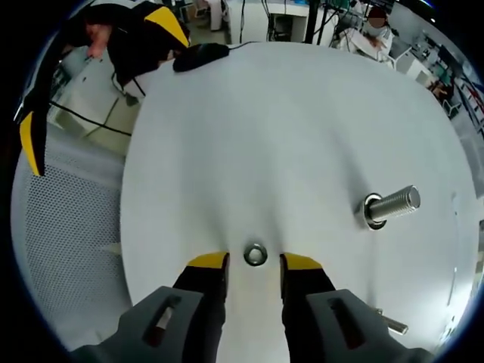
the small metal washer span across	19mm
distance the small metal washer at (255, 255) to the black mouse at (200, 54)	307mm
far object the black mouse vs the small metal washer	the black mouse
